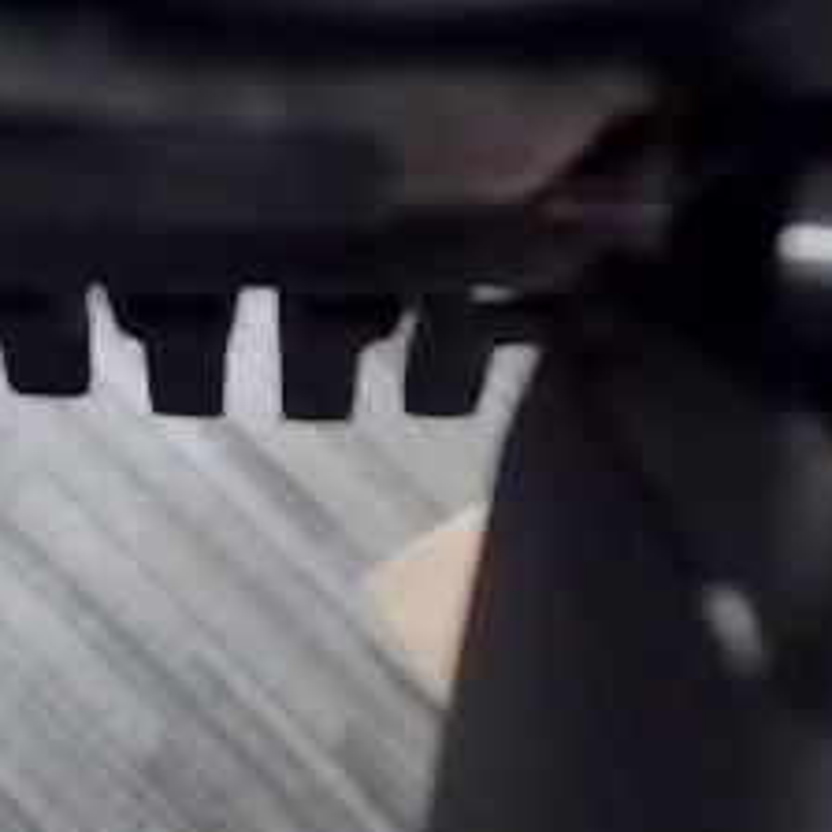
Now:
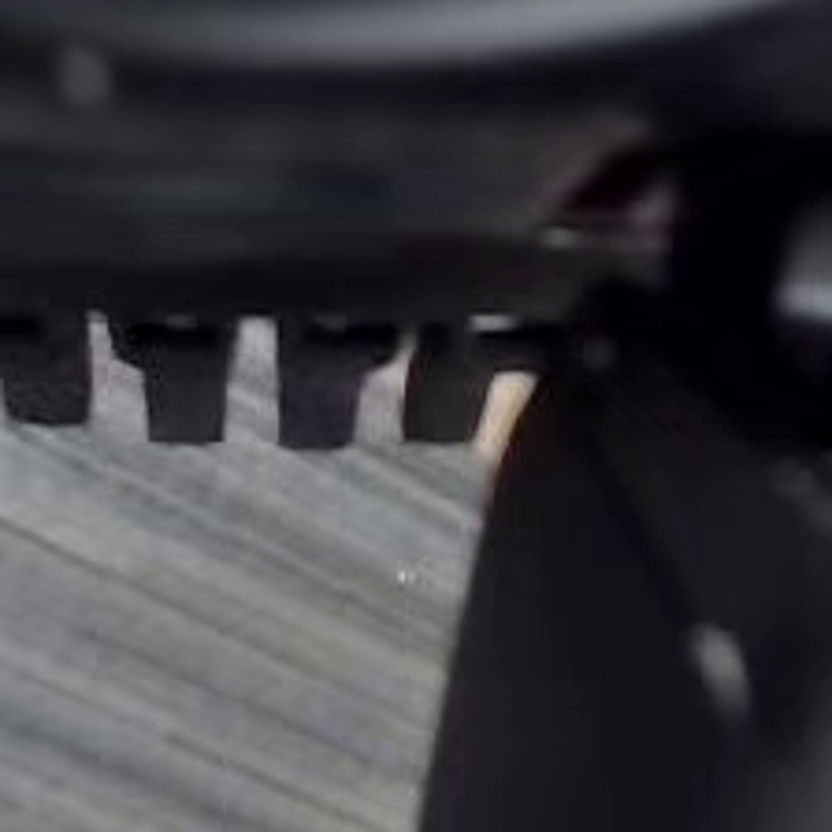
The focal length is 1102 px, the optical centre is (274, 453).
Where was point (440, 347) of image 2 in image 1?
on the gripper
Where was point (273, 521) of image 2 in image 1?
out of view
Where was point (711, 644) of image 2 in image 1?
on the gripper
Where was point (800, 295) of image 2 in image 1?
moved
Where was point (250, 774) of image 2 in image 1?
out of view
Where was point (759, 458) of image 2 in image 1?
on the gripper
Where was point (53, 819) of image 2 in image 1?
out of view
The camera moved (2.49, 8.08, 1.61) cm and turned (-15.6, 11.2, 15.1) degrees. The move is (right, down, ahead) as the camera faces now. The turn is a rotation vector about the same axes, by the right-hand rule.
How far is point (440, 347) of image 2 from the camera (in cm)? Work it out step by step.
In image 1: it moves with the camera, so can't triangulate
Depth by eye ≈ 11.2 cm
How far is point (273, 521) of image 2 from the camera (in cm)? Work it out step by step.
In image 1: out of view, so can't triangulate
Depth by eye ≈ 61.8 cm
